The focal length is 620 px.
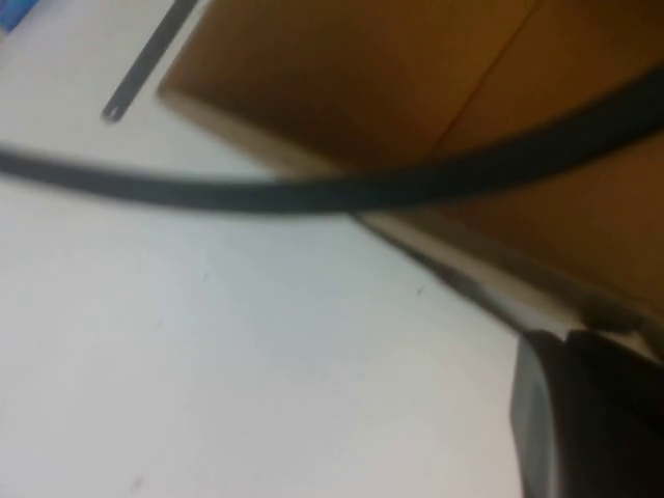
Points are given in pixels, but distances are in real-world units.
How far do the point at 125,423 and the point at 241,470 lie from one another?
0.354 ft

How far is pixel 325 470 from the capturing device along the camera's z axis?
400mm

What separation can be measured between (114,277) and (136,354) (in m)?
0.078

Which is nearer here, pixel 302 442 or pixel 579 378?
pixel 579 378

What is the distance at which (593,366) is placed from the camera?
0.320 ft

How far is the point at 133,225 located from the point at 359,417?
273mm

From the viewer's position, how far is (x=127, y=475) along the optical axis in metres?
0.456

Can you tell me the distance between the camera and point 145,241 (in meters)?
0.538

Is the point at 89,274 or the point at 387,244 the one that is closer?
the point at 387,244

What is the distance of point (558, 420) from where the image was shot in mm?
89

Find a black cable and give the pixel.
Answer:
(342, 187)

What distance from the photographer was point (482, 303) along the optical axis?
1.311ft

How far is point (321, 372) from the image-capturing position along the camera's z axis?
0.427 metres

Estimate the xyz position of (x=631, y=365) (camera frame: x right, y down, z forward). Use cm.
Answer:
(4.8, 1.7, 9.8)

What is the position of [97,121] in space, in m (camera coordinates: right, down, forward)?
(-0.225, -0.134, 0.628)

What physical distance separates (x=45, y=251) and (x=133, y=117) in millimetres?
151

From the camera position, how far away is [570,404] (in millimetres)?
87

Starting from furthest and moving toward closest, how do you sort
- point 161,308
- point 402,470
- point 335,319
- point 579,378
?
point 161,308, point 335,319, point 402,470, point 579,378
